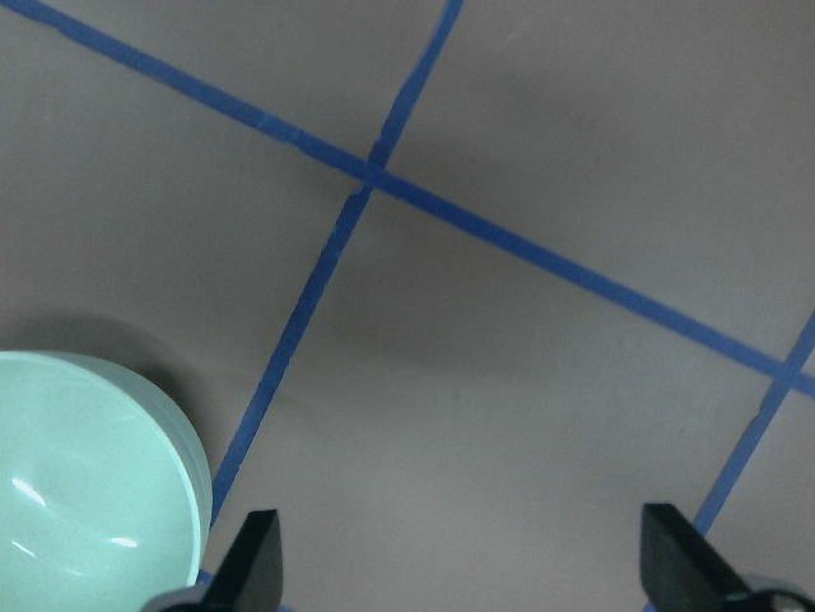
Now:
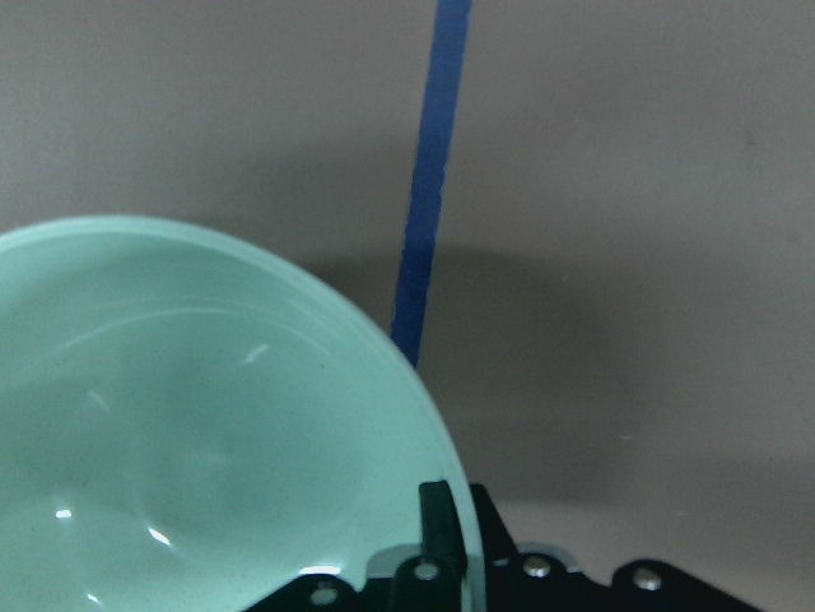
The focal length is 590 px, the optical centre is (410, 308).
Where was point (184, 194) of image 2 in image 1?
[127, 350]
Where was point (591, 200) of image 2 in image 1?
[344, 436]
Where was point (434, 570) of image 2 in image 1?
on the gripper
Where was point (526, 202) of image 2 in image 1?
[310, 424]
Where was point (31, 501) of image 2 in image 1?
out of view
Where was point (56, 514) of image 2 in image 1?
out of view
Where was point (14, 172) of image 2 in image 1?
[34, 301]
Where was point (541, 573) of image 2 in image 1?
on the gripper
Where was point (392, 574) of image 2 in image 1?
on the gripper
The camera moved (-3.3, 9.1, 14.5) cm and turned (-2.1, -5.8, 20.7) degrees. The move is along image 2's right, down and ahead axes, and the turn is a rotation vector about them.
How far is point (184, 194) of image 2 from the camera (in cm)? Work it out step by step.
Same point in image 1: (127, 350)
Lens distortion: small
Without the rotation = (127, 350) rotated by (2.1, 5.8, -20.7) degrees = (225, 410)
Parallax in y = 410 - 194 = 216 px
Pixels from centre = 410 - 308 = 102 px
Depth = (focal length * move down - pixels from centre * move ahead) / parallax = (590 * 9.1 - 102 * 14.5) / 216 = (5369 - 1479) / 216 = 3890 / 216 = 18.0 cm
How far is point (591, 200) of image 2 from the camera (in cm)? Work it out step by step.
Same point in image 1: (344, 436)
Lens distortion: small
Without the rotation = (344, 436) rotated by (2.1, 5.8, -20.7) degrees = (448, 418)
Parallax in y = 418 - 200 = 218 px
Pixels from centre = 418 - 308 = 110 px
Depth = (focal length * move down - pixels from centre * move ahead) / parallax = (590 * 9.1 - 110 * 14.5) / 218 = (5369 - 1595) / 218 = 3774 / 218 = 17.3 cm
